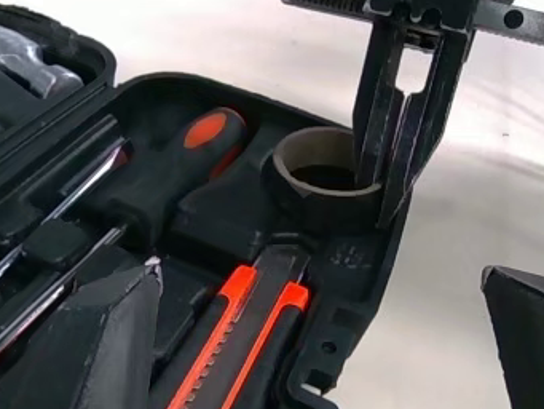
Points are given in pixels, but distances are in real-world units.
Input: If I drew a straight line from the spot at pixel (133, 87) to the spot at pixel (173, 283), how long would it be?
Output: Looks like 11.1cm.
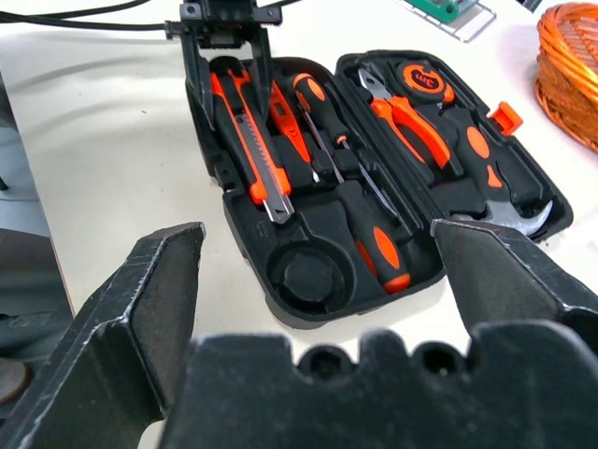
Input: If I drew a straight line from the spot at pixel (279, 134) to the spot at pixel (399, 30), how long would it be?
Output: Looks like 30.5cm.
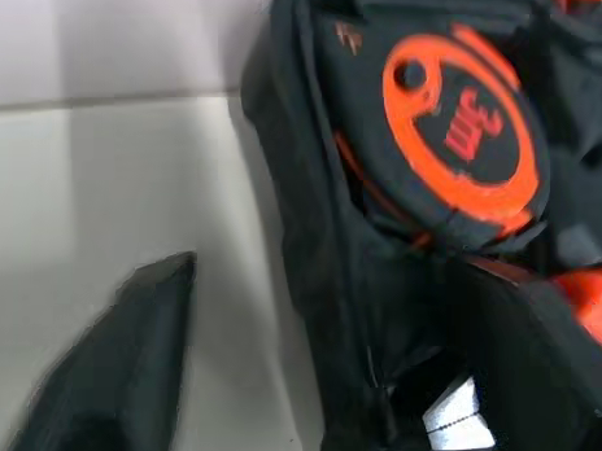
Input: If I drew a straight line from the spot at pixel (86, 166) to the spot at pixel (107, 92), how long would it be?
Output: Looks like 1.7cm.
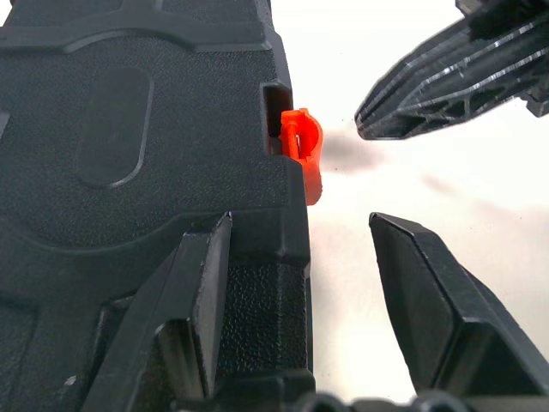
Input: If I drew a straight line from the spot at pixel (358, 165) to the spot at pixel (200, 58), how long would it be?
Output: Looks like 10.1cm.
